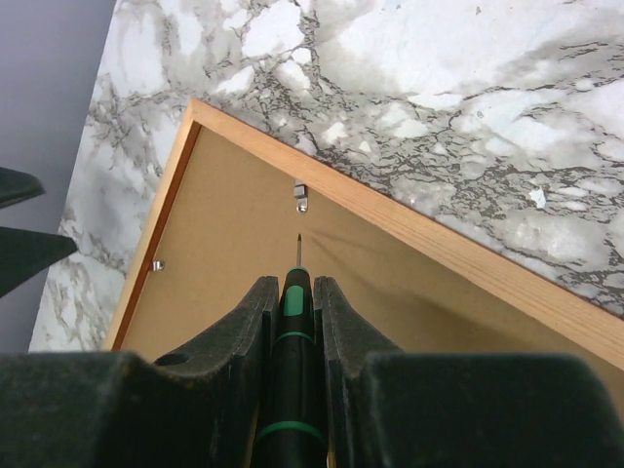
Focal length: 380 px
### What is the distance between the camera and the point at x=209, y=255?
Approx. 0.265 m.

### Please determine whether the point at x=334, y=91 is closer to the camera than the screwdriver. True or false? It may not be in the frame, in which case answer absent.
False.

